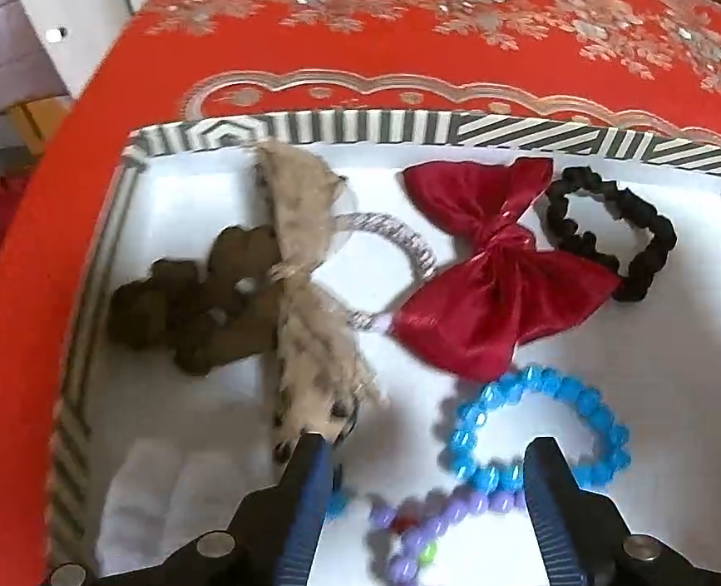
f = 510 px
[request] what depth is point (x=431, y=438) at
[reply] ~18.0 centimetres.
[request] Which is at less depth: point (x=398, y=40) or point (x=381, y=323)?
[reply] Point (x=381, y=323).
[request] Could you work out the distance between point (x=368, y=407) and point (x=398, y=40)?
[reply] ~24.0 centimetres.
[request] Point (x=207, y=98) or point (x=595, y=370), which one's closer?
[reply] Point (x=595, y=370).
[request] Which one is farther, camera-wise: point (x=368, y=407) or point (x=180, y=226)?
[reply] Point (x=180, y=226).
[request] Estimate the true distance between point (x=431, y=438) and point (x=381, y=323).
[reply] ~4.9 centimetres.
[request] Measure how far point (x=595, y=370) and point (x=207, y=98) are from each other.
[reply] ~25.2 centimetres.
